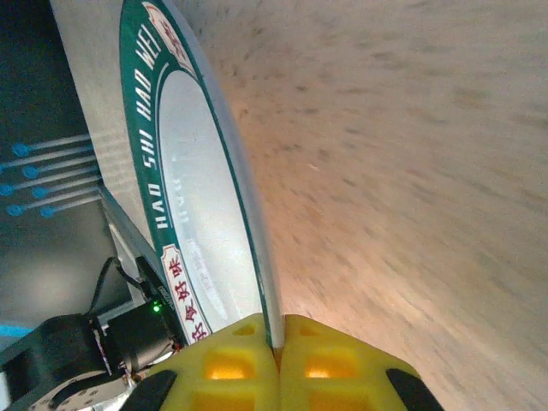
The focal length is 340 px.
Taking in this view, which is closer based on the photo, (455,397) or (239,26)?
(455,397)

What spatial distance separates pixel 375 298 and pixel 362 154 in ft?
0.158

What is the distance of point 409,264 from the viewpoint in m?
0.094

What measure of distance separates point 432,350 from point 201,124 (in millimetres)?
121

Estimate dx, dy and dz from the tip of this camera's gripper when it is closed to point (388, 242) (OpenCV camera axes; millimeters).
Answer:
(32, -25, 5)

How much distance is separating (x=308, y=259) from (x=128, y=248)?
452 mm

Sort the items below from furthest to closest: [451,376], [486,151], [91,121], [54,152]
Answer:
[54,152], [91,121], [451,376], [486,151]

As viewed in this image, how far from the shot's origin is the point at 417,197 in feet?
0.280

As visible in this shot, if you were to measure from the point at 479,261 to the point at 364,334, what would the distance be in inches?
2.22

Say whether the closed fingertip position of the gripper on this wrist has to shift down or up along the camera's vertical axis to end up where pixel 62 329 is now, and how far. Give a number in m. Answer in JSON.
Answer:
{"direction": "down", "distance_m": 0.081}

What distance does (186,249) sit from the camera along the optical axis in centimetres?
21.4

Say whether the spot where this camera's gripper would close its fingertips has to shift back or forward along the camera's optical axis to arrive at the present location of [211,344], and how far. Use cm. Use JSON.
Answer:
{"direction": "back", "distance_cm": 2.0}

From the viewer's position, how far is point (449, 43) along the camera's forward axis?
0.223ft

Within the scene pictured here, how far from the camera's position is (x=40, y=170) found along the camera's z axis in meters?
0.525

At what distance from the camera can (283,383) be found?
60mm

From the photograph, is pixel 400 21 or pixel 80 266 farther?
pixel 80 266

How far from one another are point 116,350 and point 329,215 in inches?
12.29

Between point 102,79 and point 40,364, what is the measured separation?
265 millimetres

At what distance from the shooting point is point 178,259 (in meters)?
0.219

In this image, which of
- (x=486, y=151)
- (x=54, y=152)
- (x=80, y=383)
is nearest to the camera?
(x=486, y=151)

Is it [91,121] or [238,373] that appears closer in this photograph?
[238,373]

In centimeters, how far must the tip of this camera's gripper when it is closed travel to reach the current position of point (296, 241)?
4.9

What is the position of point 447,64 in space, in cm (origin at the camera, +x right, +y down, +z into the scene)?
(3.6, -3.0, 6.9)

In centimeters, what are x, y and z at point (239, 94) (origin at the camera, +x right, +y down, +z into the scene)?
(-1.5, -4.6, 13.6)

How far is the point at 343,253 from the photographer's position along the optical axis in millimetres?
116

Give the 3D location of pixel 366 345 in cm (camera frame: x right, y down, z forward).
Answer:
(2.0, 2.9, 7.1)

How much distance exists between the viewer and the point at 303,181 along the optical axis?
0.396 feet
